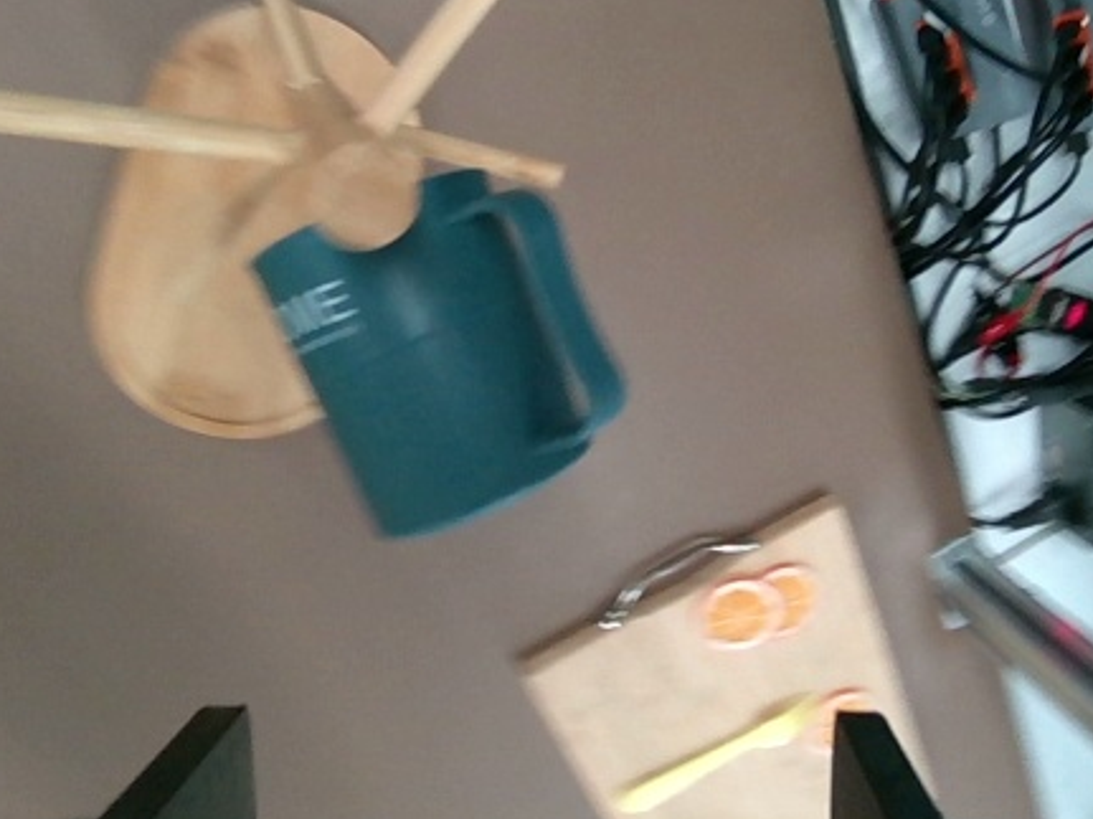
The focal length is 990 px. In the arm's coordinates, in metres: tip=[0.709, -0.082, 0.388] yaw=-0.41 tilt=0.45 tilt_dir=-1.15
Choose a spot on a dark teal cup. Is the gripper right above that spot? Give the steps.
Dark teal cup: pixel (452, 376)
Spot straight below the gripper: (409, 451)
Error right in the picture ≈ 0.015 m
Error up in the picture ≈ 0.022 m
Picture right, in the arm's axes = (cos(yaw), sin(yaw)) = (cos(-0.41), sin(-0.41)) = (0.917, -0.399)
Picture up, in the arm's axes = (-sin(yaw), cos(yaw)) = (0.399, 0.917)
Move = error right * picture right + error up * picture up = 0.015 * (0.917, -0.399) + 0.022 * (0.399, 0.917) = (0.023, 0.014) m
Target = tip + move = (0.709, -0.082) + (0.023, 0.014) = (0.732, -0.068) m
Length of the move = sqrt(0.023^2 + 0.014^2) = 0.027 m
Lined up (within 0.02 m)? 0.027 >= 0.02, so no
